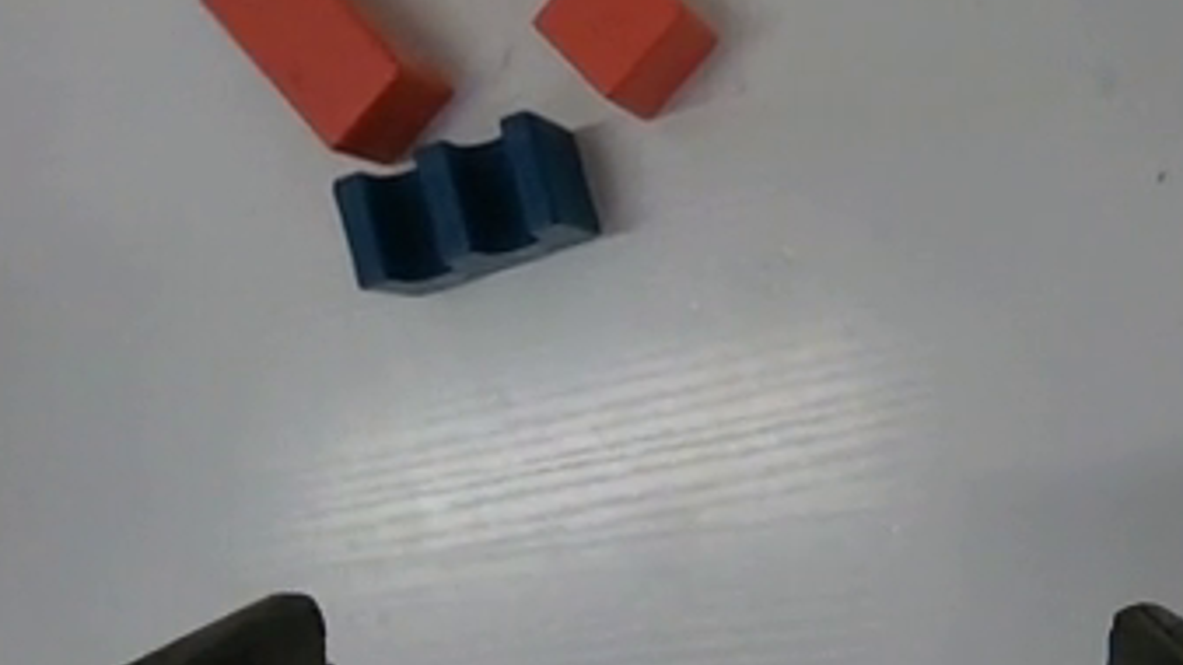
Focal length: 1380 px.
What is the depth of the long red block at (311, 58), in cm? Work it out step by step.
True size ≈ 3.1 cm
Edges: (278, 90), (364, 7)
Apparent size = √((364 - 278)² + (90 - 7)²) = 120 px
Distance = focal length · true size / apparent size = 1380 · 3.1 / 120 = 35.6 cm
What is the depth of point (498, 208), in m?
0.358
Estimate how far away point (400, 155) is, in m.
0.383
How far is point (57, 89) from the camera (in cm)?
41.1
